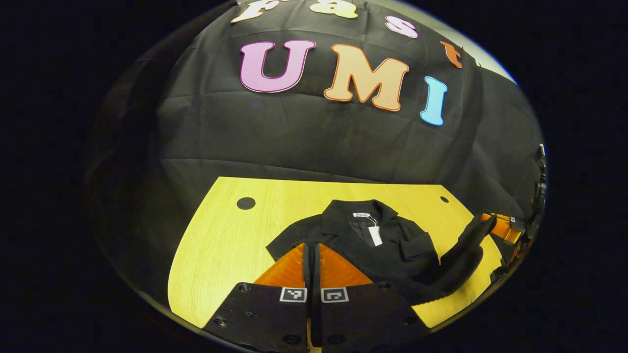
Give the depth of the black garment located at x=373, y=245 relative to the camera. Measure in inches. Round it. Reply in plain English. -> It's roughly 11in from the lens.
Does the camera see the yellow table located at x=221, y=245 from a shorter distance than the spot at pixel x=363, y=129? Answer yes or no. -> yes
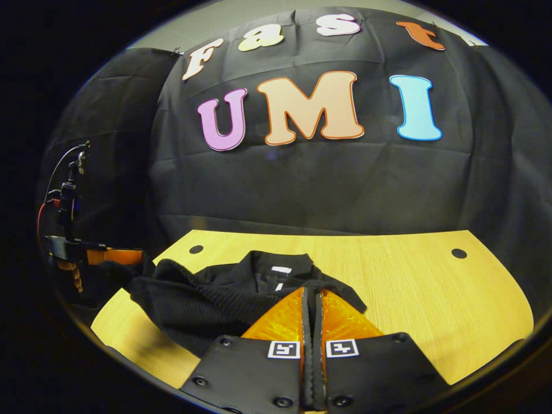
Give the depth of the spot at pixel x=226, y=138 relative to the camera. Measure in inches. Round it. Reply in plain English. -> It's roughly 29in from the lens.
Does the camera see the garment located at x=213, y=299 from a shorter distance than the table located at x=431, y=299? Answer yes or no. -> yes
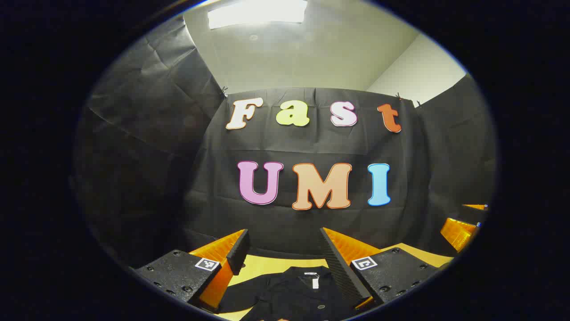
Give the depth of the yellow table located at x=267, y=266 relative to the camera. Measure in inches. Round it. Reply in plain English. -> It's roughly 19in from the lens.
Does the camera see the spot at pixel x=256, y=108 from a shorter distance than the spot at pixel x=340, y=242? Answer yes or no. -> no
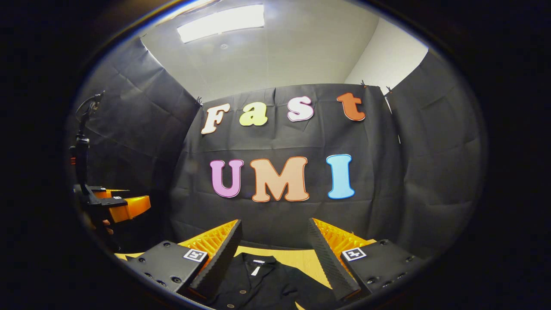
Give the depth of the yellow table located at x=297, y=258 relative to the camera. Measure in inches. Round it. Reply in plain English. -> It's roughly 23in from the lens.
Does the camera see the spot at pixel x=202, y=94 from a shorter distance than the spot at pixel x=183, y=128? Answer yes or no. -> no
